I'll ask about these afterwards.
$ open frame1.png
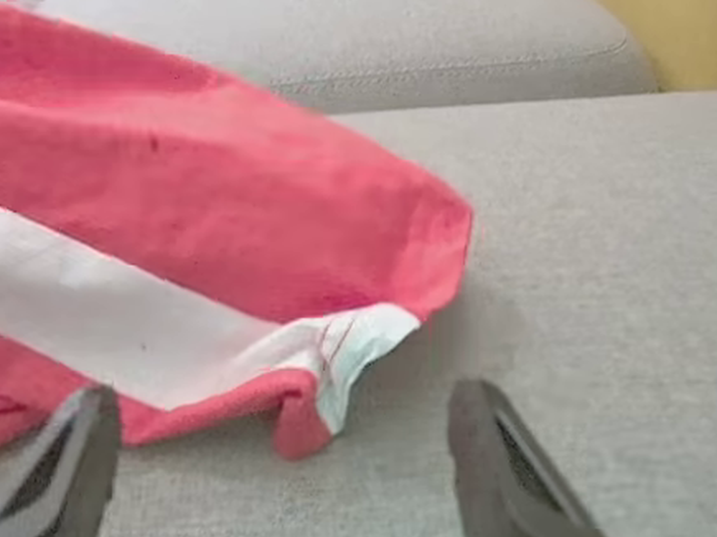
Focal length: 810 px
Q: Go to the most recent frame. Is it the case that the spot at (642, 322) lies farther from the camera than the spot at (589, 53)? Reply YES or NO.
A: NO
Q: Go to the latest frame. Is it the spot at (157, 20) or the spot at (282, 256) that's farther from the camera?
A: The spot at (157, 20)
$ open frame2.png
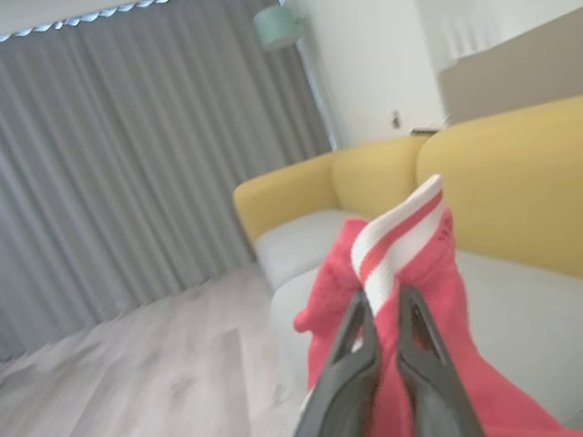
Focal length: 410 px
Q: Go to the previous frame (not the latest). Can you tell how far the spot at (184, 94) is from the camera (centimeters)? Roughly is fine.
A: Roughly 26 centimetres
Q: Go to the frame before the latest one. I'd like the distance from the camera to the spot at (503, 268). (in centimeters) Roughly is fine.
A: Roughly 28 centimetres
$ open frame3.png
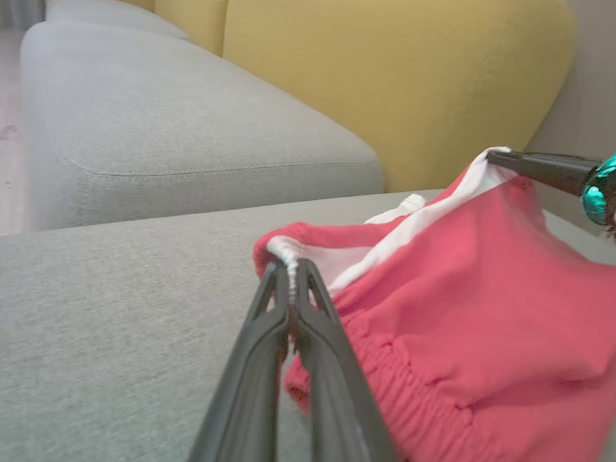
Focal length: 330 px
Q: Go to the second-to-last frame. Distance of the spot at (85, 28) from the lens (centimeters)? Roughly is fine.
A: Roughly 329 centimetres
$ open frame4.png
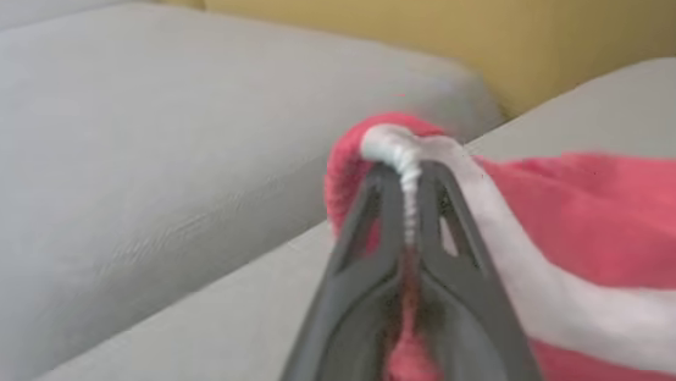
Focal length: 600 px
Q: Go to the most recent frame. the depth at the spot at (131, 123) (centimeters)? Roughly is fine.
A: Roughly 66 centimetres
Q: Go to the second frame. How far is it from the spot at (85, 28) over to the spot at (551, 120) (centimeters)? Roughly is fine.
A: Roughly 331 centimetres
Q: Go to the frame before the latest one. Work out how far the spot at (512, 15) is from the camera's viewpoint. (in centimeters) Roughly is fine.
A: Roughly 53 centimetres
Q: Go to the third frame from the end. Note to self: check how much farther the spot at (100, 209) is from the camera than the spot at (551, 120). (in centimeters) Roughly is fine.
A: Roughly 252 centimetres
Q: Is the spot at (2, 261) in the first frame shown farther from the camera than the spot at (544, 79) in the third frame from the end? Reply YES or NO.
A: NO
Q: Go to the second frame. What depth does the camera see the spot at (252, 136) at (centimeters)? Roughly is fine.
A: Roughly 351 centimetres
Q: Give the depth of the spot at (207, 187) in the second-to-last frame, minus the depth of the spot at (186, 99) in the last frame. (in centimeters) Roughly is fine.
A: -28 centimetres
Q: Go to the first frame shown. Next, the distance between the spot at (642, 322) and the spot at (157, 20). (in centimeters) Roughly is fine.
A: Roughly 55 centimetres
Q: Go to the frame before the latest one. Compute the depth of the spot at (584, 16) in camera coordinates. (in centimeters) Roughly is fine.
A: Roughly 68 centimetres
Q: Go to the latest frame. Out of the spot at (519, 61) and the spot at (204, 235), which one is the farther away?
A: The spot at (519, 61)
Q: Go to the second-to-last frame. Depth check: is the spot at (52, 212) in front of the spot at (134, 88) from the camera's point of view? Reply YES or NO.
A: YES
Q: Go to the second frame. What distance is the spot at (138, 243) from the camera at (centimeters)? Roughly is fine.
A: Roughly 343 centimetres
